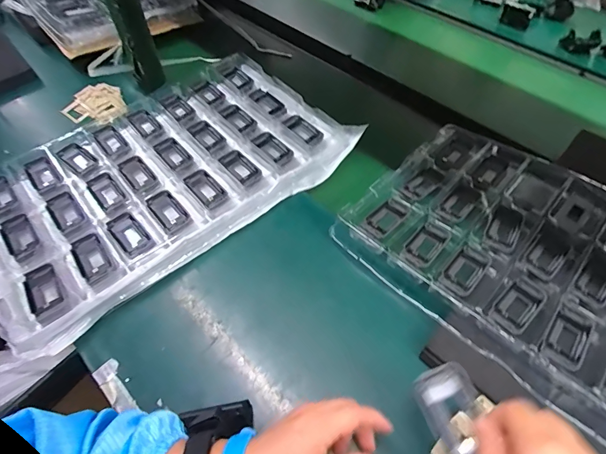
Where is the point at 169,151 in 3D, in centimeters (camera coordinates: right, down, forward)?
(-20.1, -11.5, 57.9)

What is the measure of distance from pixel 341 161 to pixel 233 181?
0.563 ft

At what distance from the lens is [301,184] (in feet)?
1.88

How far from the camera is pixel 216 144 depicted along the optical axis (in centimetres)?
58.6

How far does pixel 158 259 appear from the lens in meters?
0.47

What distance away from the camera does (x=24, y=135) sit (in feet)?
2.28

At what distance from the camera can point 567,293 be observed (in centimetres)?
42.4

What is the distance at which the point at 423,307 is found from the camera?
433 millimetres

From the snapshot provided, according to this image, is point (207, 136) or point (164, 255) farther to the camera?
point (207, 136)

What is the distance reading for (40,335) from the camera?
0.41m

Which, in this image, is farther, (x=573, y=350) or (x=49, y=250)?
(x=49, y=250)

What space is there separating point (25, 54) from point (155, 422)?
732mm

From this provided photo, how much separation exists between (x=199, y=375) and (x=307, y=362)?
0.12 metres

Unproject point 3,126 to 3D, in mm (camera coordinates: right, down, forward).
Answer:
(-513, -173, 665)

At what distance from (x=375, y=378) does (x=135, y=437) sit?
248 mm

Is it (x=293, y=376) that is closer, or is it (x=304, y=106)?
(x=293, y=376)

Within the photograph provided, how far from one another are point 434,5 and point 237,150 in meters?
0.76

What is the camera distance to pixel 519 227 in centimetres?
49.0

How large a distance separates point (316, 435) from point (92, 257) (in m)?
0.34

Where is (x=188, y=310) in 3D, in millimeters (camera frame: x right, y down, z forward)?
(-139, 102, 465)

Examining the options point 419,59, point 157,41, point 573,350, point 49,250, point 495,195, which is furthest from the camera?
point 419,59

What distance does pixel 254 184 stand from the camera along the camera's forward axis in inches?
21.20

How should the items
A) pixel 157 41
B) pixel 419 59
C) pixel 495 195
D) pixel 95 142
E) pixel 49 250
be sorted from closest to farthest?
1. pixel 49 250
2. pixel 495 195
3. pixel 95 142
4. pixel 157 41
5. pixel 419 59
